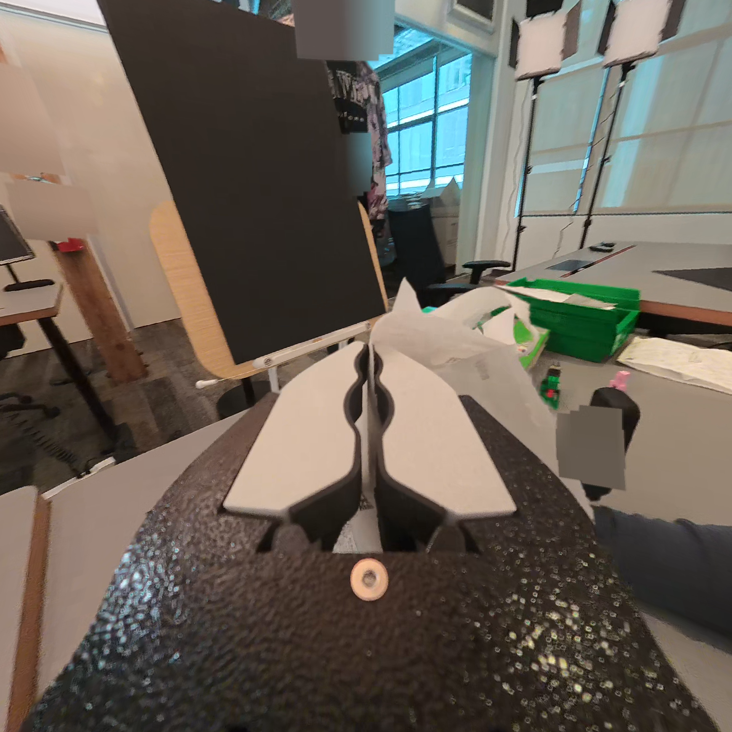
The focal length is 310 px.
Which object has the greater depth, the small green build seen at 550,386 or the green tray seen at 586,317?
The green tray
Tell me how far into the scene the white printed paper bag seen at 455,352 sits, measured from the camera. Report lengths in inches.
5.3 in
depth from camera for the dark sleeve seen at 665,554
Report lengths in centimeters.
27.8 cm
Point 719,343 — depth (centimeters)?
77.7 cm
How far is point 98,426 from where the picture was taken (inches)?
67.9 in
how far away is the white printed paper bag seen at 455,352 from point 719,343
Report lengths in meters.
1.073 m
